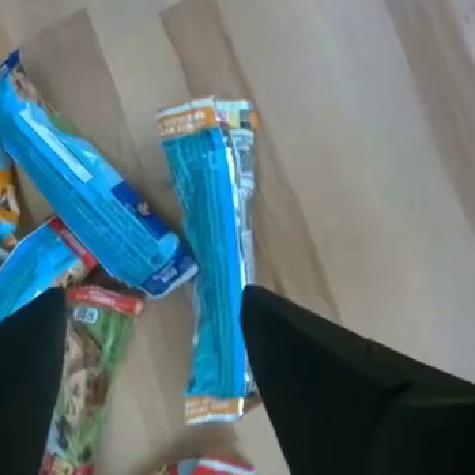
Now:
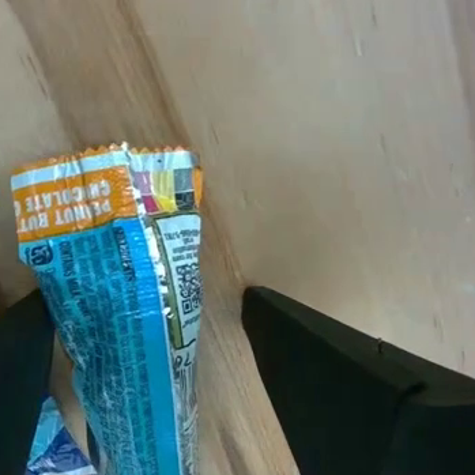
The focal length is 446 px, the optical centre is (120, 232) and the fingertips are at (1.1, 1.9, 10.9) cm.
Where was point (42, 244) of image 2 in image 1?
[170, 139]
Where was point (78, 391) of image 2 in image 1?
[182, 220]
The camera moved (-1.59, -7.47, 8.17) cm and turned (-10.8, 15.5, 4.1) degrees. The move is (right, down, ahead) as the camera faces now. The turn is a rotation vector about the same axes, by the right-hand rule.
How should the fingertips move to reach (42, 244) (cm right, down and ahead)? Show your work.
Match in image 1: (170, 139)
Lens distortion: small
Without the rotation = (170, 139) rotated by (10.8, -15.5, -4.1) degrees = (37, 46)
Disparity in y = 46 − 244 = -198 px
Pixels from centre = 46 − 232 = -186 px
Depth = (focal length × move down − pixels from centre × move ahead) ÷ disparity = (446 × (-7.47) − (-186) × 8.17) ÷ (-198) = (-3331.62 − (-1519.62)) ÷ (-198) = -1812 ÷ (-198) = 9.2 cm
Right of the camera = (x − centre x) × depth ÷ focal length = (42 − 120) × 9.2 ÷ 446 = -1.6 cm
Down from the camera = (y − centre y) × depth ÷ focal length = (244 − 232) × 9.2 ÷ 446 = 0.2 cm
From the fingertips = (right, down, depth) − fingertips = (-1.6, 0.2, 9.2) − (1.1, 1.9, 10.9) = (-2.7, -1.7, -1.7) cm
Between the fingers? no
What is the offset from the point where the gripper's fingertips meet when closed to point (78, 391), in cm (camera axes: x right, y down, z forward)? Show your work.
Match in image 1: (182, 220)
Lens distortion: small
Without the rotation = (182, 220) rotated by (10.8, -15.5, -4.1) degrees = (56, 134)
Disparity in y = 134 − 391 = -257 px
Pixels from centre = 134 − 232 = -98 px
Depth = (focal length × move down − pixels from centre × move ahead) ÷ disparity = (446 × (-7.47) − (-98) × 8.17) ÷ (-257) = (-3331.62 − (-800.66)) ÷ (-257) = -2530.96 ÷ (-257) = 9.8 cm
Right of the camera = (x − centre x) × depth ÷ focal length = (78 − 120) × 9.8 ÷ 446 = -0.9 cm
Down from the camera = (y − centre y) × depth ÷ focal length = (391 − 232) × 9.8 ÷ 446 = 3.5 cm
From the fingertips = (right, down, depth) − fingertips = (-0.9, 3.5, 9.8) − (1.1, 1.9, 10.9) = (-2.0, 1.6, -1.1) cm
Between the fingers? maybe
